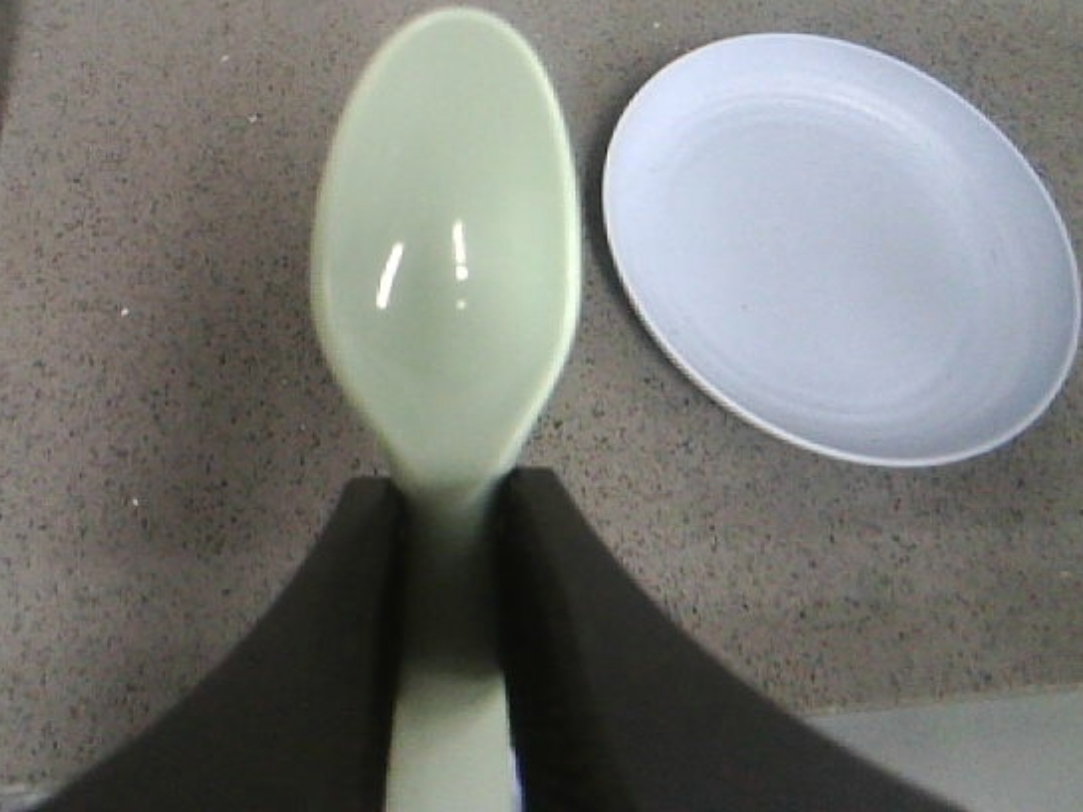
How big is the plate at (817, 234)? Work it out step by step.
True span ≈ 22.5 cm
Opposite edges: (627, 107), (1056, 393)
Apparent span = sqrt((1056 - 627)^2 + (393 - 107)^2) = 516 px
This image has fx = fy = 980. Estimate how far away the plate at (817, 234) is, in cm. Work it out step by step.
Distance from the camera = focal length * true span / apparent span = 980 * 22.5 / 516 = 42.7 cm
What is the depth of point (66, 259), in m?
0.419
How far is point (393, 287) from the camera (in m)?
0.122
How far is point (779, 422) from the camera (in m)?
0.408
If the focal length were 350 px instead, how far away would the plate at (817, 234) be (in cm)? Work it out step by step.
Distance from the camera = focal length * true span / apparent span = 350 * 22.5 / 516 = 15.3 cm
